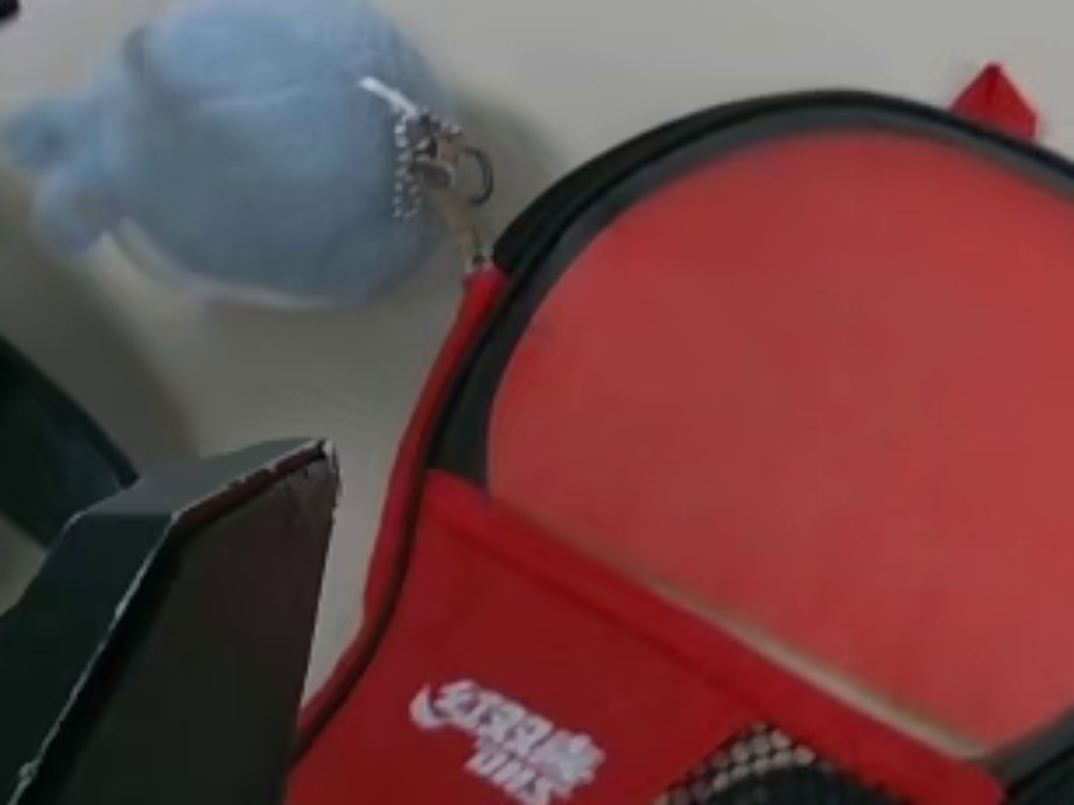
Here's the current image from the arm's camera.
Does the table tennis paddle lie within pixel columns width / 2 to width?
yes
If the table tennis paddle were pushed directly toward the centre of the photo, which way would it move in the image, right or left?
left
